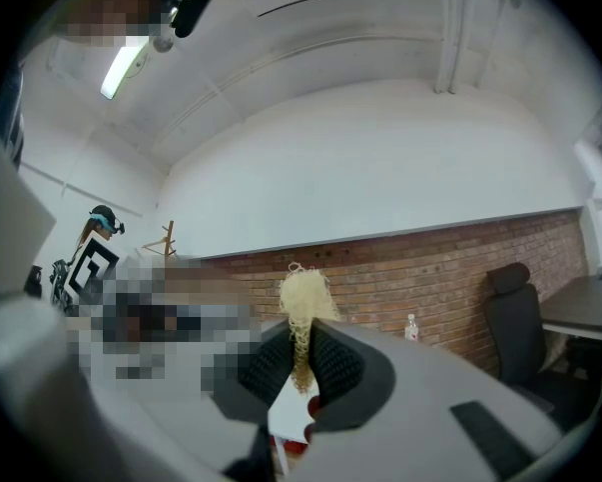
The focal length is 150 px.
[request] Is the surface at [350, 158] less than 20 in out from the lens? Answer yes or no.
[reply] no
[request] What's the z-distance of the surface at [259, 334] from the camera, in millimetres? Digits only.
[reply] 77
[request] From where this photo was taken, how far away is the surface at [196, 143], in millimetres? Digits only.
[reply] 1886
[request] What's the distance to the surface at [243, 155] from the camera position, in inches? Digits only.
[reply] 52.3
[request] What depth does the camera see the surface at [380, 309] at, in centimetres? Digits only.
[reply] 75.7
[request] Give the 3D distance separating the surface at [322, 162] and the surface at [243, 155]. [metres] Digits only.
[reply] 0.861
